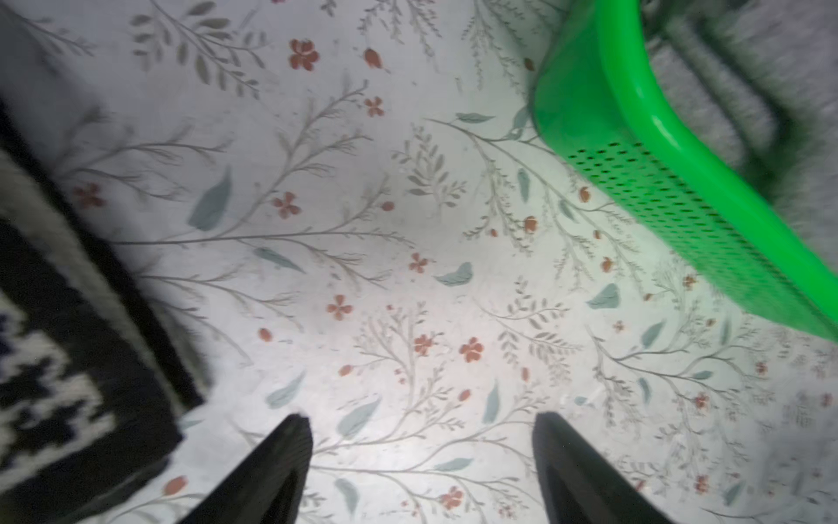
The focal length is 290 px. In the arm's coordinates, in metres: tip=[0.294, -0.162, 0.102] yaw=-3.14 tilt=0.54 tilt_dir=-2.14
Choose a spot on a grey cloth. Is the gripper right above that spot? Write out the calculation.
Grey cloth: pixel (743, 59)
Where the gripper would land: (373, 344)
Offset right in the picture ~ 0.114 m
Offset up in the picture ~ 0.117 m
Picture right, in the arm's axes = (cos(yaw), sin(yaw)) = (cos(-3.14), sin(-3.14)) = (-1.000, -0.002)
Picture up, in the arm's axes = (-sin(yaw), cos(yaw)) = (0.002, -1.000)
Move = offset right * picture right + offset up * picture up = 0.114 * (-1.000, -0.002) + 0.117 * (0.002, -1.000) = (-0.114, -0.117) m
New position = tip + move = (0.294, -0.162) + (-0.114, -0.117) = (0.180, -0.279) m
Distance to move = sqrt((-0.114)**2 + (-0.117)**2) = 0.163 m
Lined up (within 0.02 m)? 0.163 >= 0.02, so no
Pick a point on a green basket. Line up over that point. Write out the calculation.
Green basket: pixel (606, 121)
Where the gripper would land: (373, 344)
Offset right in the picture ~ 0.106 m
Offset up in the picture ~ 0.114 m
Picture right, in the arm's axes = (cos(yaw), sin(yaw)) = (cos(-3.14), sin(-3.14)) = (-1.000, -0.002)
Picture up, in the arm's axes = (-sin(yaw), cos(yaw)) = (0.002, -1.000)
Move = offset right * picture right + offset up * picture up = 0.106 * (-1.000, -0.002) + 0.114 * (0.002, -1.000) = (-0.106, -0.114) m
New position = tip + move = (0.294, -0.162) + (-0.106, -0.114) = (0.188, -0.276) m
Distance to move = sqrt((-0.106)**2 + (-0.114)**2) = 0.156 m
Lined up already (within 0.02 m)? 0.156 >= 0.02, so no
